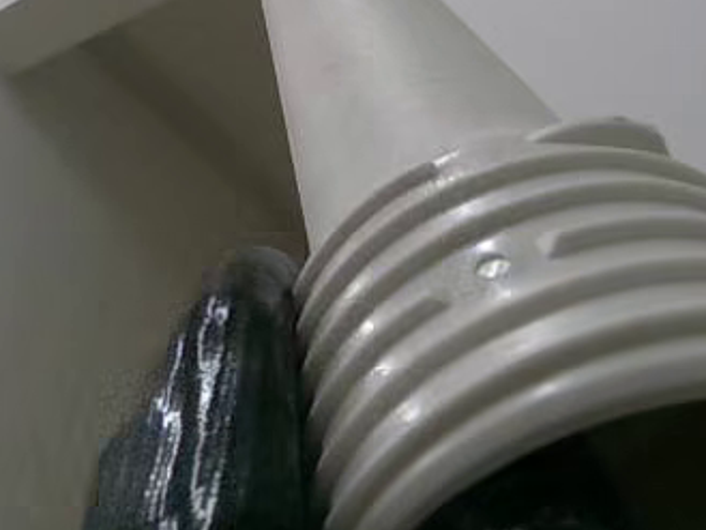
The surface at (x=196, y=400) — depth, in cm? 6.5 cm.
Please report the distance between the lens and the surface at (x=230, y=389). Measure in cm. 6.5 cm.
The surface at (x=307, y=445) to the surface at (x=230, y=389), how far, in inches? 0.3 in.
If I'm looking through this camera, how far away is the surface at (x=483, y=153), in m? 0.072 m.
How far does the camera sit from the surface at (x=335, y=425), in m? 0.067 m.
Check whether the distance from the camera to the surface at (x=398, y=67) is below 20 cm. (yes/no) Yes.
